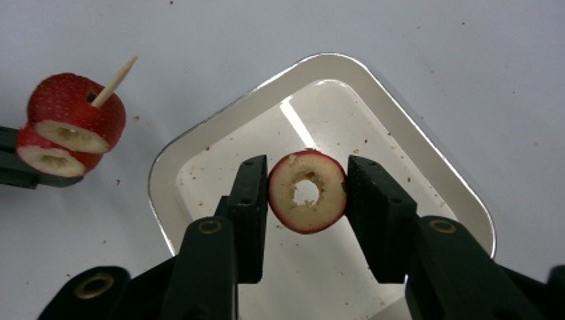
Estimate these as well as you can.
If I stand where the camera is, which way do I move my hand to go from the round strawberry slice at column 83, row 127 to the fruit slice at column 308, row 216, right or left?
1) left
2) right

2

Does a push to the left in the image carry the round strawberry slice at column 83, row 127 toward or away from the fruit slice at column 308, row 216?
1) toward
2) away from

2

